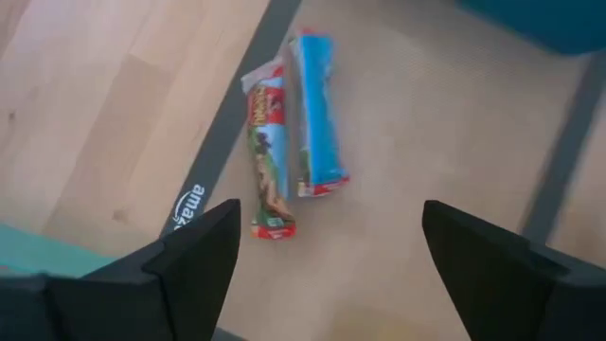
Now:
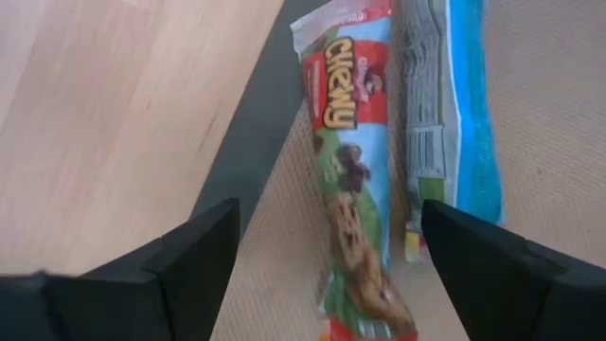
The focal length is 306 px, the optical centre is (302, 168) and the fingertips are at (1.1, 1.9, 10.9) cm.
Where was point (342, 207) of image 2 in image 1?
[258, 161]
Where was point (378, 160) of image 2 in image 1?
[275, 140]
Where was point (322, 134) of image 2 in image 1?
[251, 129]
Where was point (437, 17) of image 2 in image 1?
[301, 75]
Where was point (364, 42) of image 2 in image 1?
[270, 87]
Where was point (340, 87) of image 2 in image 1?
[258, 107]
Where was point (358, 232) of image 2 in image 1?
[264, 171]
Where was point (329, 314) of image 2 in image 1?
[257, 223]
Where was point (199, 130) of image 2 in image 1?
[193, 130]
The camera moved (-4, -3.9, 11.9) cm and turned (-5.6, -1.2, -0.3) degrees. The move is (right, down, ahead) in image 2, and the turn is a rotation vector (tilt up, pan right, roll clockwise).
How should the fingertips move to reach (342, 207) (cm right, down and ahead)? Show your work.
In image 1: (258, 161)
Lens distortion: small
With the camera's turn undone = (258, 161) rotated by (5.6, 1.2, 0.3) degrees = (264, 131)
Parallax in x = 264 - 342 = -78 px
Pixels from centre = 264 - 302 = -38 px
Depth = (focal length * move right - pixels from centre * move ahead) / parallax = (306 * (-4) - (-38) * 11.9) / (-78) = (-1224 - (-452.2)) / (-78) = -771.8 / (-78) = 9.9 cm
Right of the camera = (x - centre x) * depth / focal length = (342 - 302) * 9.9 / 306 = 1.3 cm
Down from the camera = (y - centre y) * depth / focal length = (207 - 168) * 9.9 / 306 = 1.3 cm
From the fingertips = (right, down, depth) - fingertips = (1.3, 1.3, 9.9) - (1.1, 1.9, 10.9) = (0.2, -0.6, -1.0) cm
If I closed now, would that point be between the fingertips? yes
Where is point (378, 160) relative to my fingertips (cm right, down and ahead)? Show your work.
In image 1: (275, 140)
Lens distortion: small
With the camera's turn undone = (275, 140) rotated by (5.6, 1.2, 0.3) degrees = (281, 109)
Parallax in x = 281 - 378 = -97 px
Pixels from centre = 281 - 302 = -21 px
Depth = (focal length * move right - pixels from centre * move ahead) / parallax = (306 * (-4) - (-21) * 11.9) / (-97) = (-1224 - (-249.9)) / (-97) = -974.1 / (-97) = 10.0 cm
Right of the camera = (x - centre x) * depth / focal length = (378 - 302) * 10.0 / 306 = 2.5 cm
Down from the camera = (y - centre y) * depth / focal length = (160 - 168) * 10.0 / 306 = -0.3 cm
From the fingertips = (right, down, depth) - fingertips = (2.5, -0.3, 10.0) - (1.1, 1.9, 10.9) = (1.4, -2.2, -0.9) cm
If I closed now, would that point be between the fingertips? no
